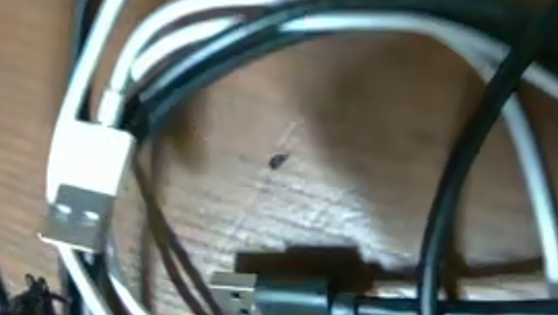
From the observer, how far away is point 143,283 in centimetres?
17.2

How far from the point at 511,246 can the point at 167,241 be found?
81 millimetres

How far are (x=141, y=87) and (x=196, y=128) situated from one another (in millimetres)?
18

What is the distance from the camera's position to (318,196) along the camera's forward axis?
0.503 ft

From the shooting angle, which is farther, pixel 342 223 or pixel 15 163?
pixel 15 163

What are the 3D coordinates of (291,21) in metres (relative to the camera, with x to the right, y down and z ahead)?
(0.003, -0.030, 0.144)

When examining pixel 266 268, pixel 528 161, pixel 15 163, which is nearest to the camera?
pixel 528 161

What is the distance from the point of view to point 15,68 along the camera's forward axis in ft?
0.591

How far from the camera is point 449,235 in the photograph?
0.472ft

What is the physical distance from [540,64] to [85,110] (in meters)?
0.101

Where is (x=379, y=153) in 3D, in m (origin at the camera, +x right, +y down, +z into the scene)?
(0.022, -0.001, 0.148)

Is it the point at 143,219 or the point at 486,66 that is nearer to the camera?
the point at 486,66

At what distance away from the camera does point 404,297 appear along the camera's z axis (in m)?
0.149

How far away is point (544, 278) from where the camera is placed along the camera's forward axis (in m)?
0.138

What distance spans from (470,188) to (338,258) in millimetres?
34

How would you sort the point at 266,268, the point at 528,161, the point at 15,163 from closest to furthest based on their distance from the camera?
1. the point at 528,161
2. the point at 266,268
3. the point at 15,163

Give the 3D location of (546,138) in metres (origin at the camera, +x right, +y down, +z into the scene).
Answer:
(0.055, -0.004, 0.135)

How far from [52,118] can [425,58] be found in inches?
3.86

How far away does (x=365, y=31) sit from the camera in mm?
146

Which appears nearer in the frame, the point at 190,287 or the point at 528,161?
the point at 528,161

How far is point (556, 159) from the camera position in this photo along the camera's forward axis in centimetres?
13.5

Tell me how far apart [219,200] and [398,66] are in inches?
2.10

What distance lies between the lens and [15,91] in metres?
0.181
